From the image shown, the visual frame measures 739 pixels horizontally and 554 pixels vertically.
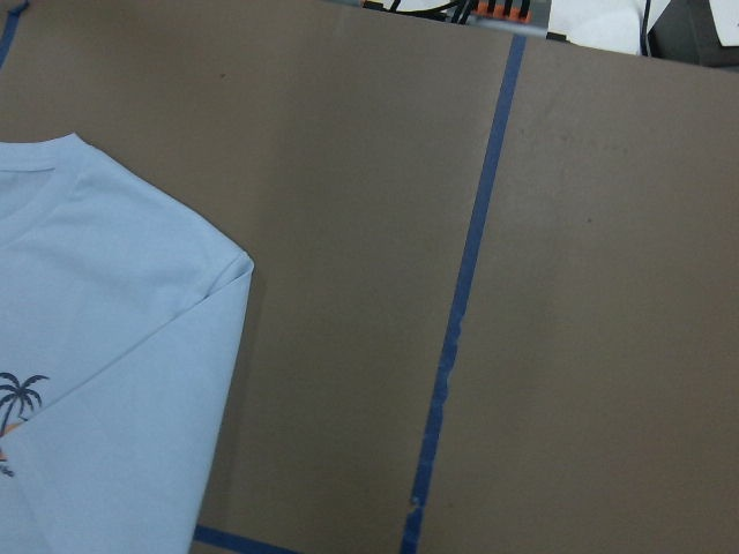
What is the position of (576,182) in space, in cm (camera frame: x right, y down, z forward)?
(14.6, -6.6, 38.0)

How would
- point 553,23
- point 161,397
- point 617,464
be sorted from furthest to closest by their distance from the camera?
point 553,23, point 161,397, point 617,464

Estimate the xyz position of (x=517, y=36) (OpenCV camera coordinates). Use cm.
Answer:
(11.2, -18.2, 40.5)

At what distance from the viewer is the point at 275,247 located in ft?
1.262

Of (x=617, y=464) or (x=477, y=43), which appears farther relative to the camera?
(x=477, y=43)

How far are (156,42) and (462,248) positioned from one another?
0.292 meters

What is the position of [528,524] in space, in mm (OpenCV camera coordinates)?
(99, 158, 337)

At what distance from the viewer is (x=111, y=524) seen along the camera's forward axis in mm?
350

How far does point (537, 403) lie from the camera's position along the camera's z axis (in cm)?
35.2

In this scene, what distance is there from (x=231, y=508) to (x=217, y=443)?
0.042m

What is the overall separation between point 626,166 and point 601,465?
20.6 cm

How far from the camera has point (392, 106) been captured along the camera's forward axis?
401mm

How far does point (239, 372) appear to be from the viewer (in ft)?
1.209

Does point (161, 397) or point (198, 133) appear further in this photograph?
point (198, 133)

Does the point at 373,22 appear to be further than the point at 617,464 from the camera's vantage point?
Yes

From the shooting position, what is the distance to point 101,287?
0.386 m

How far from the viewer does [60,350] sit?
379mm

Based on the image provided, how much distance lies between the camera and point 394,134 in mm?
396

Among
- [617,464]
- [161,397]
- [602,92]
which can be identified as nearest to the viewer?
[617,464]

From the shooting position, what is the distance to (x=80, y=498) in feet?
1.161

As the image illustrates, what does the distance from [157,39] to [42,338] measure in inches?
9.68

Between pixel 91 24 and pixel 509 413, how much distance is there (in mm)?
440

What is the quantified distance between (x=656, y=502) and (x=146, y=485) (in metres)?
0.330
